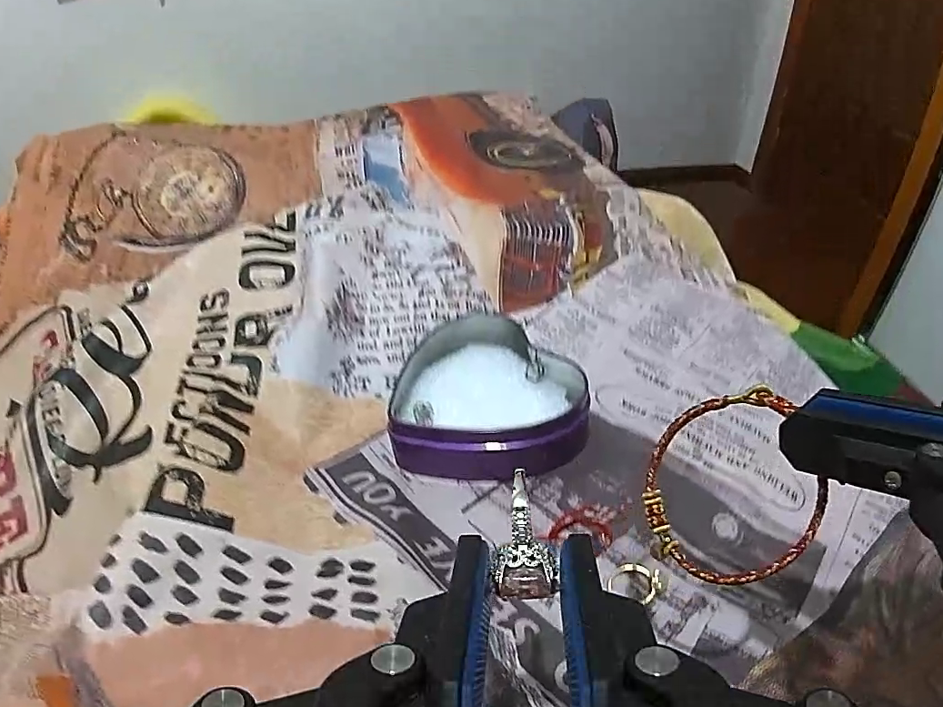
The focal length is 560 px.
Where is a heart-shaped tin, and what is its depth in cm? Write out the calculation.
Pixel: (538, 448)
Opposite edges: (391, 396), (588, 396)
Span in the image = 588 - 391 = 197 px
True span: about 9.9 cm
Depth = focal length * true span / span in the image = 560 * 9.9 / 197 = 28.1 cm
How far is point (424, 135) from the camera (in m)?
0.68
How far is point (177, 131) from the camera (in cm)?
53.3
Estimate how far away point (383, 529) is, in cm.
23.3
